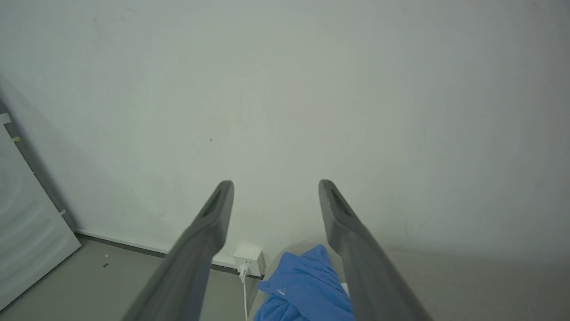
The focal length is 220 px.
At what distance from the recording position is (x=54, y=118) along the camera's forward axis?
73.6 centimetres

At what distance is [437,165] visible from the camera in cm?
46.4

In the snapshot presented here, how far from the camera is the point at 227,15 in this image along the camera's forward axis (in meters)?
0.441

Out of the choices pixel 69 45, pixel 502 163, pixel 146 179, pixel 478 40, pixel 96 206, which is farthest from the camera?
pixel 96 206

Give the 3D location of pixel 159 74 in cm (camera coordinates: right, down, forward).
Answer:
(-30.8, -20.2, 54.4)

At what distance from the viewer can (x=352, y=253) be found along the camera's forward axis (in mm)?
68

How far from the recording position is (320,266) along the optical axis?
418 millimetres

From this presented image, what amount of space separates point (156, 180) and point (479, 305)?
86.2 centimetres

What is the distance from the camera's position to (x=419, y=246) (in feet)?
1.868

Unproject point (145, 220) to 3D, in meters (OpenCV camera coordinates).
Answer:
(-0.550, 0.258, 0.877)

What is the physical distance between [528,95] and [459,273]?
0.346m

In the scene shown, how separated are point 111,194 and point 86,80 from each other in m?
0.453

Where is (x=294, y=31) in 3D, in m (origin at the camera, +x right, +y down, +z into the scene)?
(0.020, -0.238, 0.423)

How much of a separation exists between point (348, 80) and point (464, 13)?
0.210 meters

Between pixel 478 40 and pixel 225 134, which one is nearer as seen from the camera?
pixel 478 40

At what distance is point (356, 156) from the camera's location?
508 millimetres

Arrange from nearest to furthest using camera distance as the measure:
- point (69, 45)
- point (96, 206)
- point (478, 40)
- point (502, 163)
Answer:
point (478, 40)
point (502, 163)
point (69, 45)
point (96, 206)

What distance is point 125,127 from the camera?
2.175 ft

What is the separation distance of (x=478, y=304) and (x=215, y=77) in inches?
25.95

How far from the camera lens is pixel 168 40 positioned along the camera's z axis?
1.631 feet

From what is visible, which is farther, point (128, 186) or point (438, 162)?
point (128, 186)

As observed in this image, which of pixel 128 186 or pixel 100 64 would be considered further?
pixel 128 186

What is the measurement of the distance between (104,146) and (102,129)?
7.0 centimetres
